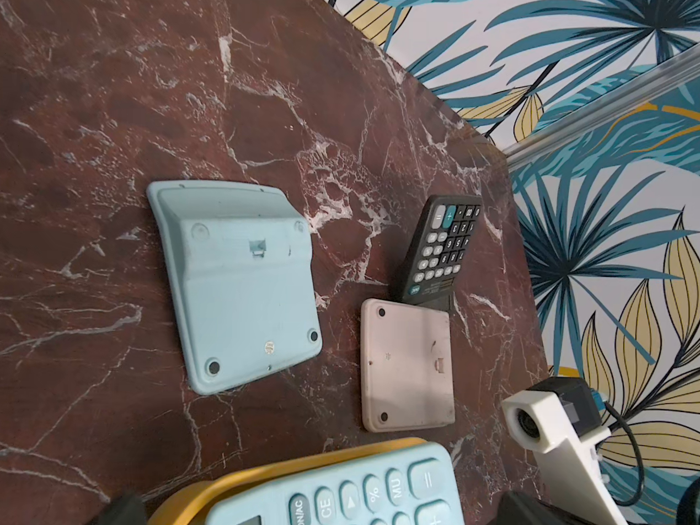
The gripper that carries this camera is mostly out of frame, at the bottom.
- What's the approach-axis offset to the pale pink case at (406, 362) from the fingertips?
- 10 inches
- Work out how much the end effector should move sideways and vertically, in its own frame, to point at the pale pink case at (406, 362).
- right: 3 inches; down: 5 inches
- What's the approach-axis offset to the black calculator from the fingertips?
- 12 inches
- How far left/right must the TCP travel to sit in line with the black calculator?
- right: 5 inches
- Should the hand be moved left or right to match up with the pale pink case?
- right
